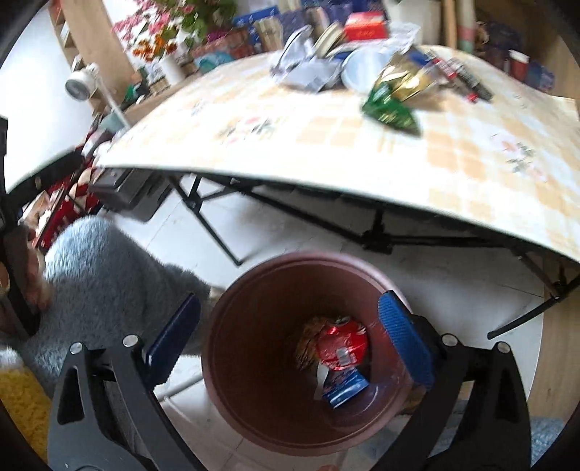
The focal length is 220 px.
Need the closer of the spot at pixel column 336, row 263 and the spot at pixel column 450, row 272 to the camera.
the spot at pixel column 336, row 263
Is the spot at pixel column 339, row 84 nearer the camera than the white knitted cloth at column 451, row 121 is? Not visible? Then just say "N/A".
N/A
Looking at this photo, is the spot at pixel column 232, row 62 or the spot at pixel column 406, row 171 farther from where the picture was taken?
the spot at pixel column 232, row 62
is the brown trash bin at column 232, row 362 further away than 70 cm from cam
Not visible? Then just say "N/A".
no
